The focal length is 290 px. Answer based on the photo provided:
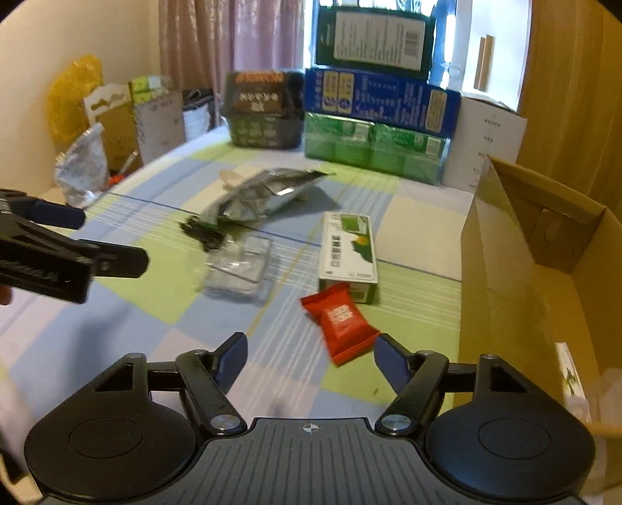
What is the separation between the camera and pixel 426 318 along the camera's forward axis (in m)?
0.270

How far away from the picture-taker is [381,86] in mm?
417

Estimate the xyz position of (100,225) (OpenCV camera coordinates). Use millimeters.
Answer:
(-333, -69, 376)

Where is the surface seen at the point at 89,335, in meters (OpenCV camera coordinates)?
(-0.222, 0.068, 0.228)

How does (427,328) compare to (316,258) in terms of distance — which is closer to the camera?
(427,328)

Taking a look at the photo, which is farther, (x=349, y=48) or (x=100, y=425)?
(x=349, y=48)

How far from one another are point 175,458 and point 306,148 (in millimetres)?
569

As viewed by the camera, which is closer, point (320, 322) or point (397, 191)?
point (320, 322)

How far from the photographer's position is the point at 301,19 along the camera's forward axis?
1067 mm

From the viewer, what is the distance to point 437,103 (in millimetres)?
399

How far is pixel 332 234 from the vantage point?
31.5 cm

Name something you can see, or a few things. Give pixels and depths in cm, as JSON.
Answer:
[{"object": "red packet", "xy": [340, 323], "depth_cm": 23.8}]

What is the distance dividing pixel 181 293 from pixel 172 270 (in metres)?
0.041

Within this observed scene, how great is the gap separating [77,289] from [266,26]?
1669 mm

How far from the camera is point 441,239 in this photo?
371mm

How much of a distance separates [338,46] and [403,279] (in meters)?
0.408

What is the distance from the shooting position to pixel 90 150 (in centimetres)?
86.3

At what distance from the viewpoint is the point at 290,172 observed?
1.211ft
